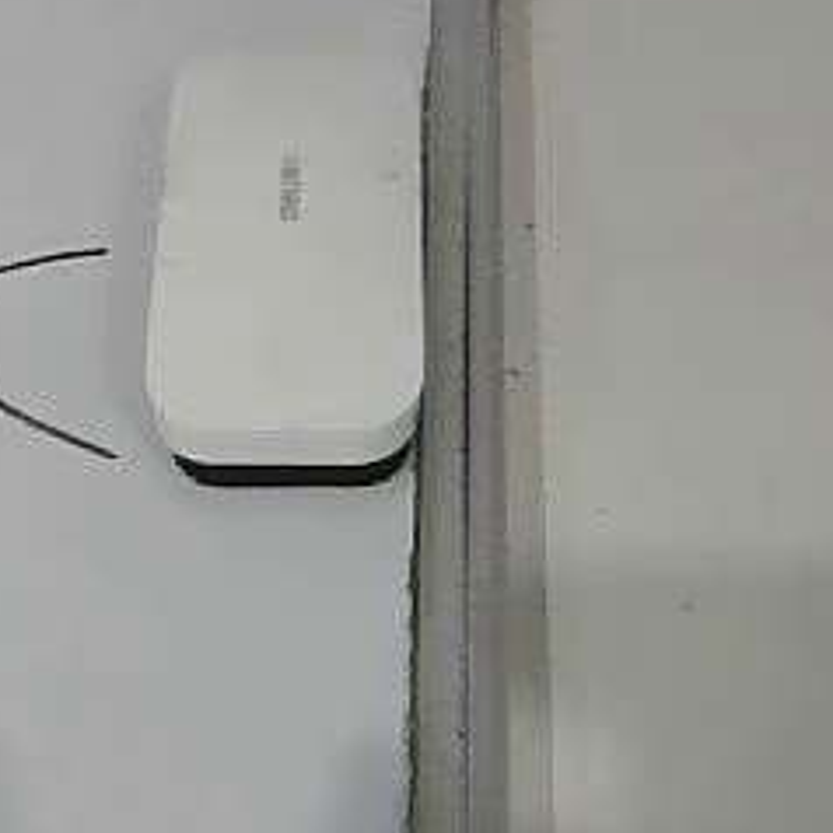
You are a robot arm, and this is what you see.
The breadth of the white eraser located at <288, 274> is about 6.0 cm.
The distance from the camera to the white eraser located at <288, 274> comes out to 39.0 cm.
